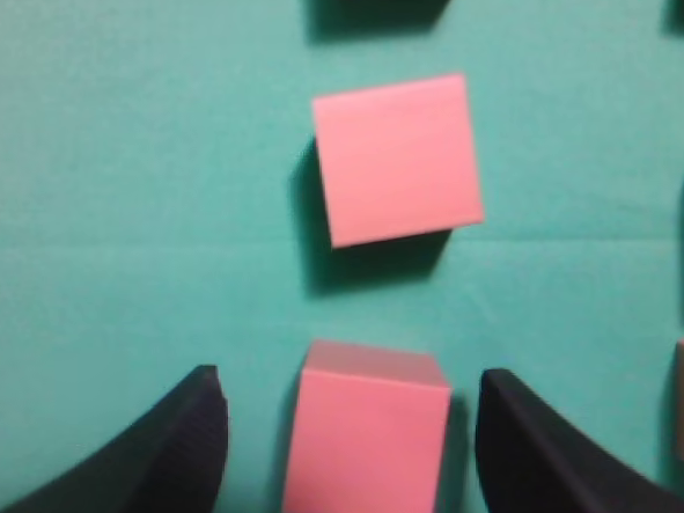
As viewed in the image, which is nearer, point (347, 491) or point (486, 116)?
point (347, 491)

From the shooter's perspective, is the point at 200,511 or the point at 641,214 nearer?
the point at 200,511

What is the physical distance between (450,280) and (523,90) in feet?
0.165

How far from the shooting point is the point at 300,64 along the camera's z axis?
0.457 ft

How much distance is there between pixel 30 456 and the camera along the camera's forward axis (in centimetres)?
14.7

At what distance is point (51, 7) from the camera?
14.0cm

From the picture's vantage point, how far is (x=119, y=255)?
0.469ft

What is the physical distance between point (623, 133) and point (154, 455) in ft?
0.411

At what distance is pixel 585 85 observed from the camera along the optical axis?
13.8 centimetres

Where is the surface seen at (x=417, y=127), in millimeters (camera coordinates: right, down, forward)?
(15, -25, 111)

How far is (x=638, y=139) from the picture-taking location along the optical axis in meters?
0.138

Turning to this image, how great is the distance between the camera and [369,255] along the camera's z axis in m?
0.141

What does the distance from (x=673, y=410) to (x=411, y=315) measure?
69mm

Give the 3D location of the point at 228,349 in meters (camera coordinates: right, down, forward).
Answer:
(-0.028, 0.023, 0.144)

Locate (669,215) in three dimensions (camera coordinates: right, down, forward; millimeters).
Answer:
(81, -10, 139)

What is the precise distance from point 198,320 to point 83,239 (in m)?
0.035

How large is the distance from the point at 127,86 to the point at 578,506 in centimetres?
13.0

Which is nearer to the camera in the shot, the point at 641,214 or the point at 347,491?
the point at 347,491

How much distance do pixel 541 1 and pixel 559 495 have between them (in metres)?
0.113

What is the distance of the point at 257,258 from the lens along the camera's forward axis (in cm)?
14.2

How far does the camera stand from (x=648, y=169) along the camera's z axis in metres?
0.139
